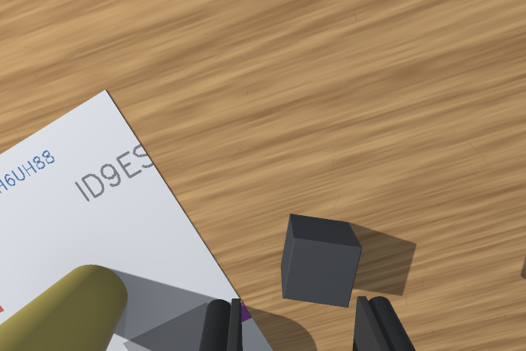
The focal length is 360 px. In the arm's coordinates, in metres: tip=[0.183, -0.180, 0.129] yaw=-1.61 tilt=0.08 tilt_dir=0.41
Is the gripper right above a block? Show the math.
Block: pixel (319, 261)
Where the gripper would land: (280, 177)
Error right in the image ≈ 0.021 m
Error up in the image ≈ -0.039 m
Image right, in the arm's axes = (cos(yaw), sin(yaw)) = (cos(-1.61), sin(-1.61)) = (-0.039, -0.999)
Image up, in the arm's axes = (-sin(yaw), cos(yaw)) = (0.999, -0.039)
Move = error right × image right + error up × image up = 0.021 × (-0.039, -0.999) + (-0.039) × (0.999, -0.039) = (-0.040, -0.019) m
Goal = tip + move = (0.183, -0.180) + (-0.040, -0.019) = (0.143, -0.199) m
Length of the move = √((-0.040)² + (-0.019)²) = 0.044 m
Lined up (within 0.02 m)? 0.044 ≥ 0.02, so no
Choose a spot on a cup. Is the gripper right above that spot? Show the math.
Cup: pixel (64, 316)
Where the gripper would land: (280, 177)
Error right in the image ≈ -0.118 m
Error up in the image ≈ -0.061 m
Image right, in the arm's axes = (cos(yaw), sin(yaw)) = (cos(-1.61), sin(-1.61)) = (-0.039, -0.999)
Image up, in the arm's axes = (-sin(yaw), cos(yaw)) = (0.999, -0.039)
Move = error right × image right + error up × image up = -0.118 × (-0.039, -0.999) + (-0.061) × (0.999, -0.039) = (-0.056, 0.120) m
Goal = tip + move = (0.183, -0.180) + (-0.056, 0.120) = (0.127, -0.060) m
Length of the move = √((-0.056)² + 0.120²) = 0.132 m
Lined up (within 0.02 m)? 0.132 ≥ 0.02, so no
